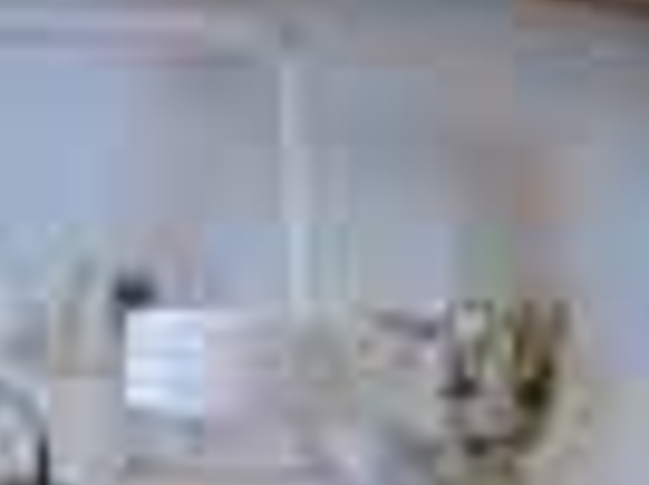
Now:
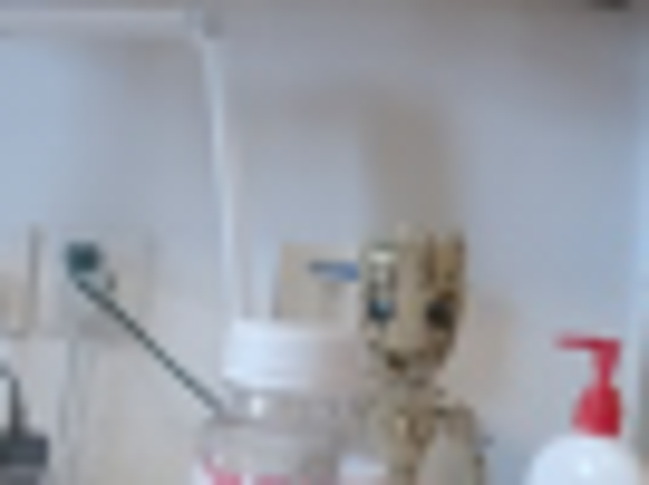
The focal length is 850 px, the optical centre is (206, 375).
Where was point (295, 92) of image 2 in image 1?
[381, 119]
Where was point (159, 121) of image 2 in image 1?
[227, 144]
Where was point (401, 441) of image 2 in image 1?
out of view
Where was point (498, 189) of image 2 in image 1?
[603, 243]
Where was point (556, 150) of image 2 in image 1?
out of view
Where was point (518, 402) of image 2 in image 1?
out of view
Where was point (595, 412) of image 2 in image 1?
out of view
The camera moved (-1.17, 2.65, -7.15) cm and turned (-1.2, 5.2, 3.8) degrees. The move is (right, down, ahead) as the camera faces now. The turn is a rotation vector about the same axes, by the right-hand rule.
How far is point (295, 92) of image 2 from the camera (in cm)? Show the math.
Same point in image 1: (381, 119)
Lens distortion: too large to triangulate
Estimated depth: about 62.1 cm
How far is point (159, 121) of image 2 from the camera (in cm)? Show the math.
Same point in image 1: (227, 144)
Lens distortion: too large to triangulate
Estimated depth: about 62.9 cm
